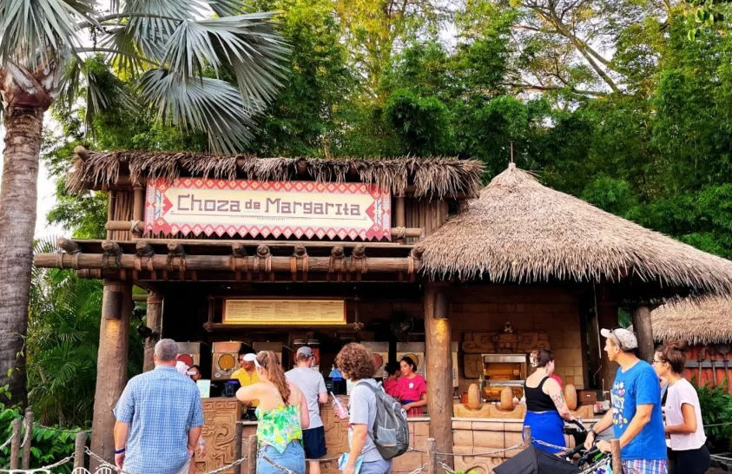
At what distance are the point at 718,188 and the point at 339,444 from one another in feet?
39.6

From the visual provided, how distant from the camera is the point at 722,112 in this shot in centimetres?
1585

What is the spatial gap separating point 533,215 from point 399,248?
6.75 feet

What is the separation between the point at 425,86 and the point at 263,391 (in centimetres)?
1418

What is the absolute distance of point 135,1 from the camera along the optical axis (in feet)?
32.4

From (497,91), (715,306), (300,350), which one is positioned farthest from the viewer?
(497,91)

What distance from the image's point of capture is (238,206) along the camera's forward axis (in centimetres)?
832

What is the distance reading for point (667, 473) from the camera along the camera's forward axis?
4.98 m

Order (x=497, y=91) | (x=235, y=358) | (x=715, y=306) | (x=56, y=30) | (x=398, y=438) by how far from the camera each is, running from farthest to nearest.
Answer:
(x=497, y=91), (x=715, y=306), (x=235, y=358), (x=56, y=30), (x=398, y=438)

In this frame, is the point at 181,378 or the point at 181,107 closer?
the point at 181,378

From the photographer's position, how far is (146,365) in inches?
376

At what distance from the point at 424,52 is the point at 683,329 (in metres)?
9.44

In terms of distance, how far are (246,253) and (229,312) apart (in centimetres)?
154

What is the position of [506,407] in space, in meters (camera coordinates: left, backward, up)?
(-1.64, -7.78, -2.00)

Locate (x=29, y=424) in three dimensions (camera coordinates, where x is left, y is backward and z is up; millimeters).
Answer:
(3122, -6193, -1739)

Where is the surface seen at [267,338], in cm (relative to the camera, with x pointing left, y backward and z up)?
(155, -1044, -158)

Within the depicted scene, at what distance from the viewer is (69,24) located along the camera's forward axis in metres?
8.25

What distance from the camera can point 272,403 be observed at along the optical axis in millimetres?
4693

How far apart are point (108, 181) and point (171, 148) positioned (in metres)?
5.75

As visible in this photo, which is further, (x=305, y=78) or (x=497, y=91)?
(x=497, y=91)

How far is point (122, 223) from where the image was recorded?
8.40 meters

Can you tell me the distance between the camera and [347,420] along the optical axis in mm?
7487

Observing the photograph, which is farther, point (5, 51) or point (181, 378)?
point (5, 51)
